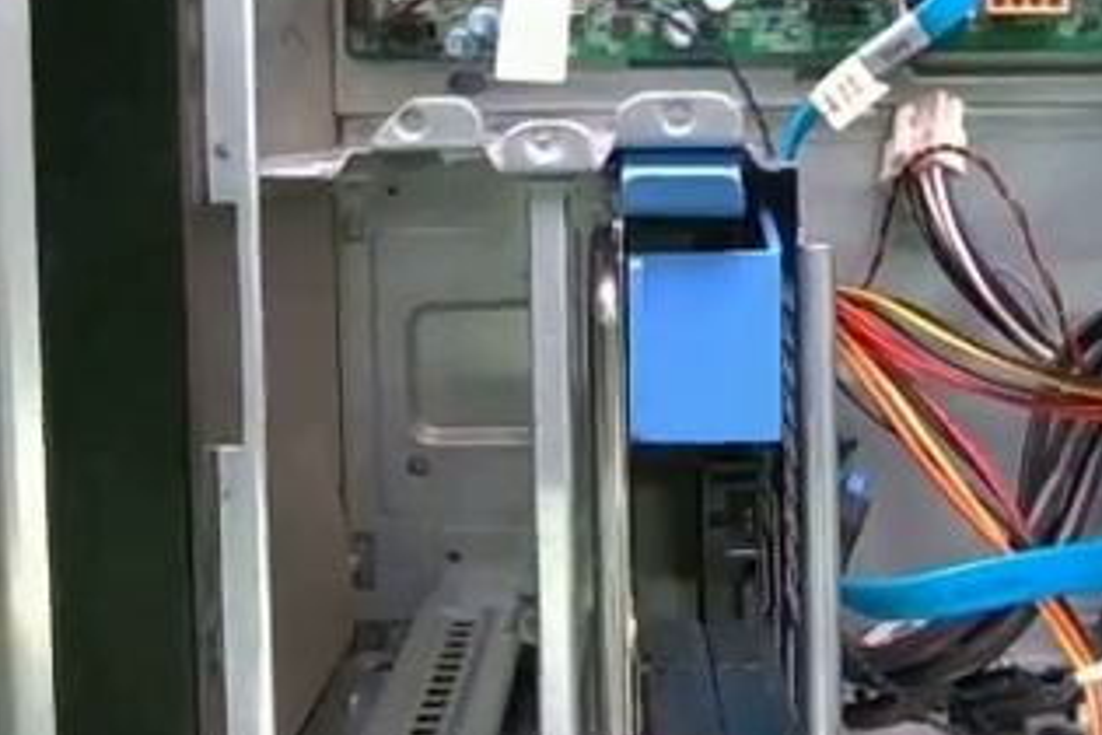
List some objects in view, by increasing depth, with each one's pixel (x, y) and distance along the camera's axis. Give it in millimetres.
- blue plastic drive caddy: [708, 295], 190 mm
- white power connector: [935, 120], 329 mm

